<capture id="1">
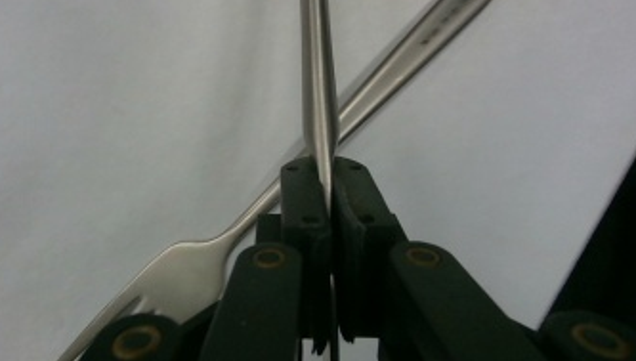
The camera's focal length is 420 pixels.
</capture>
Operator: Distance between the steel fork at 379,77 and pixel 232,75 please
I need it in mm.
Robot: ~48 mm
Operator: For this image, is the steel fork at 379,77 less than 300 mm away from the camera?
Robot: yes
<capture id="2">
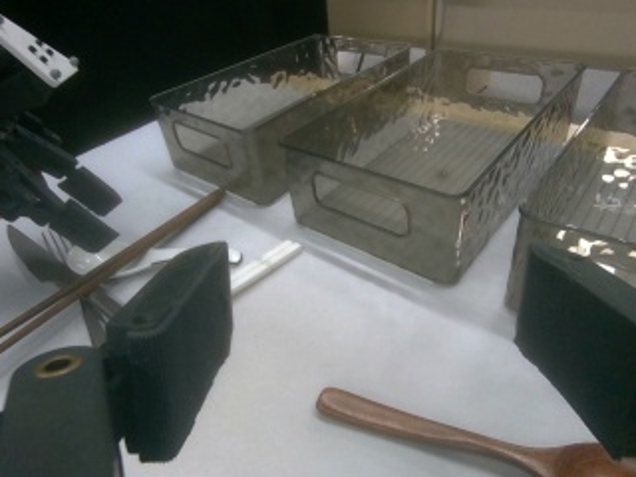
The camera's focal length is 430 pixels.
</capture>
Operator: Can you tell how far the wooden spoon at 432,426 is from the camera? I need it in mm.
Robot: ~213 mm
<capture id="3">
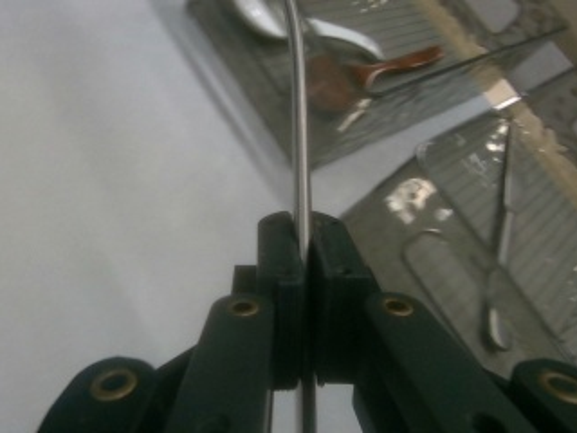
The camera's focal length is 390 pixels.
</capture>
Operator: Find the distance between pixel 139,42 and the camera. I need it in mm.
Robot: ~242 mm
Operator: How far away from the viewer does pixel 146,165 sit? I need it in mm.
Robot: ~210 mm
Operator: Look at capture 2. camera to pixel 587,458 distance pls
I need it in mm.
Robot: ~185 mm
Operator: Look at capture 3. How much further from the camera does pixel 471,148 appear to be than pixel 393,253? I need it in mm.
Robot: ~114 mm
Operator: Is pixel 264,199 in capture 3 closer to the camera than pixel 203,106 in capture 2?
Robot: yes
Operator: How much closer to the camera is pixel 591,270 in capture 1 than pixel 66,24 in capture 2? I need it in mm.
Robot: 381 mm
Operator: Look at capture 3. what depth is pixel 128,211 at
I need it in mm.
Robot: ~195 mm
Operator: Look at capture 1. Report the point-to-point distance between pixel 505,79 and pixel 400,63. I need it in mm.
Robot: ~39 mm
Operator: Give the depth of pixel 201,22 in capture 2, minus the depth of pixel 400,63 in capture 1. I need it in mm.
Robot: 538 mm
